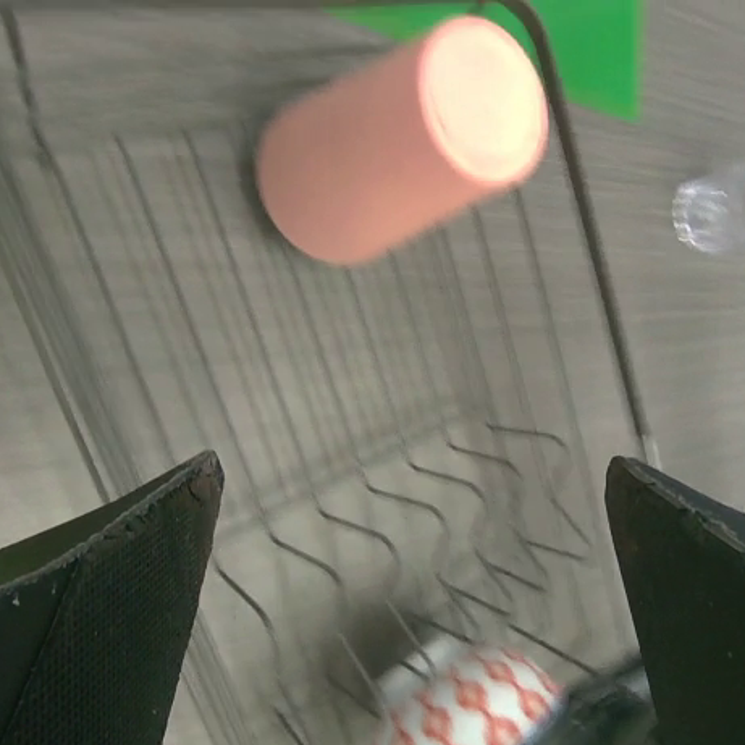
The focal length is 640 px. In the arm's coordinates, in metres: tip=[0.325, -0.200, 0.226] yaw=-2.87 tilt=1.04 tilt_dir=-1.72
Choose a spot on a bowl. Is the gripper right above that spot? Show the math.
Bowl: pixel (466, 721)
Going straight down, the gripper lands at: (188, 435)
Error right in the picture: about 0.099 m
Error up in the picture: about -0.131 m
Picture right, in the arm's axes = (cos(yaw), sin(yaw)) = (cos(-2.87), sin(-2.87)) = (-0.963, -0.268)
Picture up, in the arm's axes = (-sin(yaw), cos(yaw)) = (0.268, -0.963)
Move = error right * picture right + error up * picture up = 0.099 * (-0.963, -0.268) + (-0.131) * (0.268, -0.963) = (-0.130, 0.100) m
Target = tip + move = (0.325, -0.200) + (-0.130, 0.100) = (0.195, -0.100) m
Distance to move = sqrt((-0.130)^2 + 0.100^2) = 0.164 m
Lined up (within 0.02 m)? 0.164 >= 0.02, so no
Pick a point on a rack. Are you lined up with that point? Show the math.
Rack: pixel (401, 453)
Going straight down, the gripper lands at: (188, 435)
Error right in the picture: about 0.129 m
Error up in the picture: about -0.014 m
Picture right, in the arm's axes = (cos(yaw), sin(yaw)) = (cos(-2.87), sin(-2.87)) = (-0.963, -0.268)
Picture up, in the arm's axes = (-sin(yaw), cos(yaw)) = (0.268, -0.963)
Move = error right * picture right + error up * picture up = 0.129 * (-0.963, -0.268) + (-0.014) * (0.268, -0.963) = (-0.128, -0.021) m
Target = tip + move = (0.325, -0.200) + (-0.128, -0.021) = (0.197, -0.221) m
Distance to move = sqrt((-0.128)^2 + (-0.021)^2) = 0.130 m
Lined up (within 0.02 m)? 0.130 >= 0.02, so no
